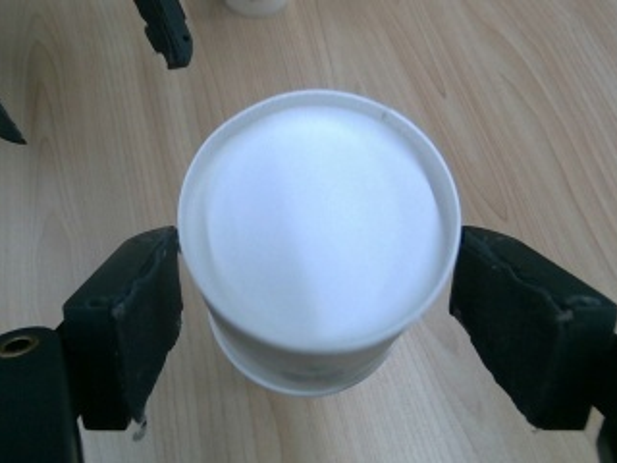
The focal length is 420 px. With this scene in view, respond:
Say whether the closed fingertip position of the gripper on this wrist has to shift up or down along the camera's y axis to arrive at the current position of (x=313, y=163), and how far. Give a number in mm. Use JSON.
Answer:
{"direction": "up", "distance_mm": 24}

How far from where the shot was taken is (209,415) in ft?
0.753

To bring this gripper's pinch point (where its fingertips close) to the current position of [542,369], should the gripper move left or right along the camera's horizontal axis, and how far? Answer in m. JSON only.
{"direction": "right", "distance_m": 0.038}

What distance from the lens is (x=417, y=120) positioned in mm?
298

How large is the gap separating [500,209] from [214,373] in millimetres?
206

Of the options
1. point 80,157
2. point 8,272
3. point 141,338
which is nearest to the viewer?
point 141,338

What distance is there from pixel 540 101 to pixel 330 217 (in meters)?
0.284

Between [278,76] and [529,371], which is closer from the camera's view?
[529,371]

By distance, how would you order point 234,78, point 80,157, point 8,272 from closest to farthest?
point 8,272 < point 80,157 < point 234,78

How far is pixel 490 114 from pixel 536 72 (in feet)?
0.176

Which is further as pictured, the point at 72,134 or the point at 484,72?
the point at 484,72

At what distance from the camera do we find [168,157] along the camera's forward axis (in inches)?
11.05

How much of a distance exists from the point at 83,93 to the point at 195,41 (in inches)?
3.60

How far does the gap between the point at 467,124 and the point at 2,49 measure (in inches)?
13.81

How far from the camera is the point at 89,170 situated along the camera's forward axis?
0.275m

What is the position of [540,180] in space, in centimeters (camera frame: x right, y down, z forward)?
(15.3, -3.4, 28.6)

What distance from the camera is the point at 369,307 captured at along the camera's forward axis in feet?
0.274

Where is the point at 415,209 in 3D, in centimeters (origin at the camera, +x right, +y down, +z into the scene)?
(2.3, -0.5, 9.1)

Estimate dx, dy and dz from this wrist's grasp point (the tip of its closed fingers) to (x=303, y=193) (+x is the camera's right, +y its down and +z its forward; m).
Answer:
(-0.003, -0.017, -0.021)

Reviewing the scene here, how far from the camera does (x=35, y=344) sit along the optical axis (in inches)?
2.50

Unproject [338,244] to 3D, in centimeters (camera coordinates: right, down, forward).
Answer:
(0.6, 0.3, 8.8)

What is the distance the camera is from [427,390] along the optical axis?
240 mm

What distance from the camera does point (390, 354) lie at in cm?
24.5

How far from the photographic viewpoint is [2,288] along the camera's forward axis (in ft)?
0.809

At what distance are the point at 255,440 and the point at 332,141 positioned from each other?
0.627ft

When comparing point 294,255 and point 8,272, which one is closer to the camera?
point 294,255

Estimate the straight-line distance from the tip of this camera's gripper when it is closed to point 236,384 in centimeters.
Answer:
15.2
